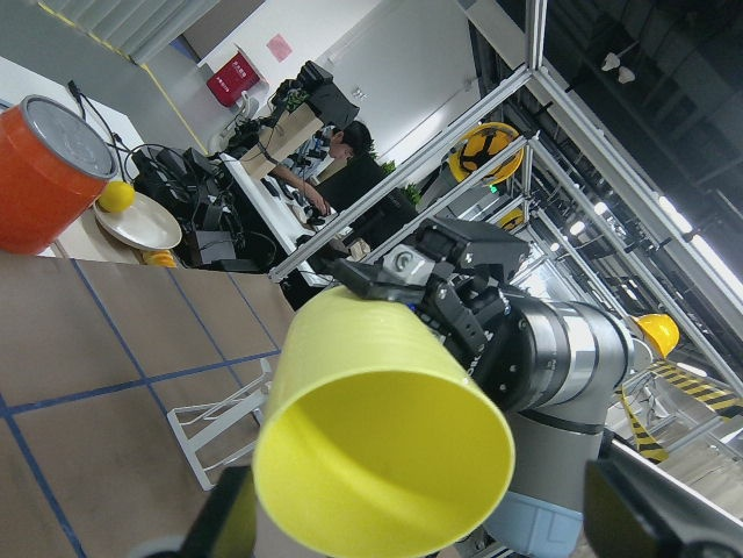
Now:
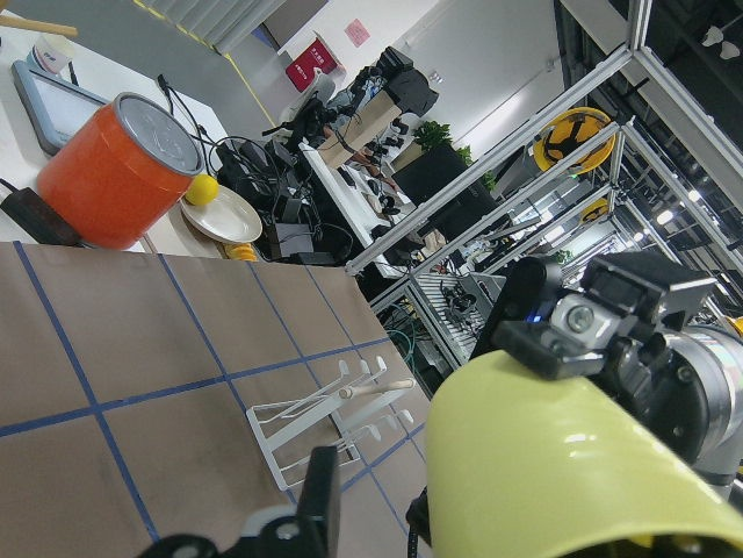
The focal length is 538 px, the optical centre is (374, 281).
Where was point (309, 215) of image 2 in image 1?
[230, 223]
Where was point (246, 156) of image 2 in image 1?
[164, 163]
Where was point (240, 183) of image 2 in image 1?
[158, 190]
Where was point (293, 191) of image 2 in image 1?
[213, 198]
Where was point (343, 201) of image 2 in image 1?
[266, 211]
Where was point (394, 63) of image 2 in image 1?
[314, 77]
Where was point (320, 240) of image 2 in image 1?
[243, 247]
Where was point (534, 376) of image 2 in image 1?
moved
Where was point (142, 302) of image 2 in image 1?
[54, 306]
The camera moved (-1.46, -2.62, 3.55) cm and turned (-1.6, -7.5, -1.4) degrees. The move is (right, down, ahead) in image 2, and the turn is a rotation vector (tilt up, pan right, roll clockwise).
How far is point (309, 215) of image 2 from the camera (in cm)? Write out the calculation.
Same point in image 1: (230, 223)
Lens distortion: small
With the camera's turn undone = (230, 223) rotated by (1.6, 7.5, 1.4) degrees = (305, 207)
Parallax in y = 207 − 215 = -8 px, too small to triangulate
Depth by eye ≈ 149.5 cm
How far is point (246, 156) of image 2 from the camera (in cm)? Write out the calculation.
Same point in image 1: (164, 163)
Lens distortion: small
With the camera's turn undone = (164, 163) rotated by (1.6, 7.5, 1.4) degrees = (244, 148)
Parallax in y = 148 − 156 = -8 px, too small to triangulate
Depth by eye ≈ 136.7 cm
